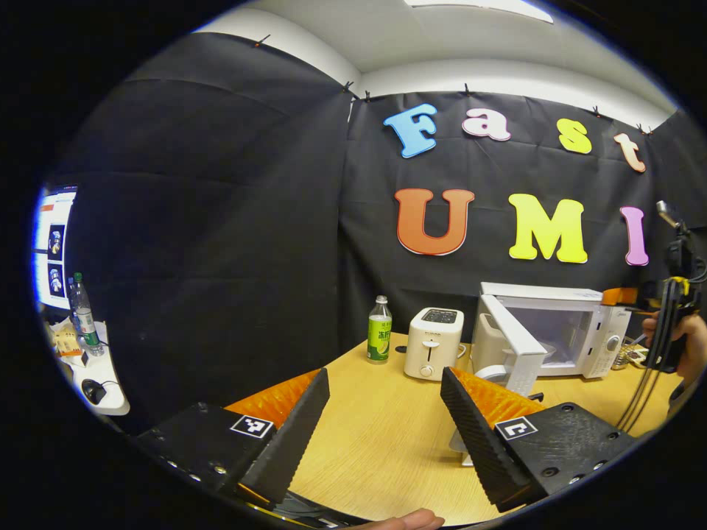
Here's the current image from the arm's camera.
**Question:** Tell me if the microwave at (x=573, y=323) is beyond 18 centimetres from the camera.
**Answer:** yes

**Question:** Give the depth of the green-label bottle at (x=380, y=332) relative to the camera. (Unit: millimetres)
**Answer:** about 549 millimetres

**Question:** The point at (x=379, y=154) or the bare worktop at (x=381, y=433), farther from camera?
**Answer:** the point at (x=379, y=154)

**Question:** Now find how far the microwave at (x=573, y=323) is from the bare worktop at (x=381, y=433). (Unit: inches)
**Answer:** about 22.4 inches

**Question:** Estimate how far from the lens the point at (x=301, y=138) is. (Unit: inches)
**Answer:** about 30.9 inches

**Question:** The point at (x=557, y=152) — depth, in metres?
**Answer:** about 0.602 metres

